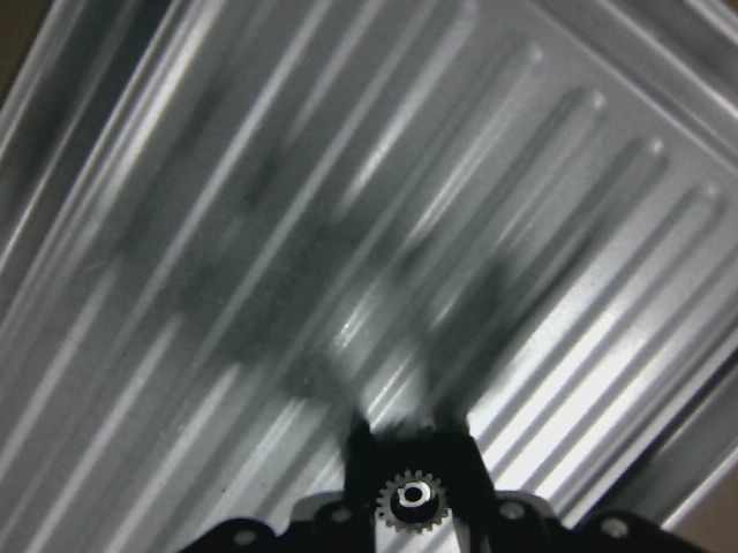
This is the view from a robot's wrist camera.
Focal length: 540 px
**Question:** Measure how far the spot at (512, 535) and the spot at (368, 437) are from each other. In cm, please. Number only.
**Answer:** 5.6

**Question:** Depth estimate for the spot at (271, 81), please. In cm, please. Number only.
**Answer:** 12.8

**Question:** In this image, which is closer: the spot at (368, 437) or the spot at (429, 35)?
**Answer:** spot at (429, 35)

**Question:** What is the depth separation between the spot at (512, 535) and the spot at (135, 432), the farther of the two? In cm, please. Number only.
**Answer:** 4.8

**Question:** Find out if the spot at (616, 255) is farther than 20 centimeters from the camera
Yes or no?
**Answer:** No

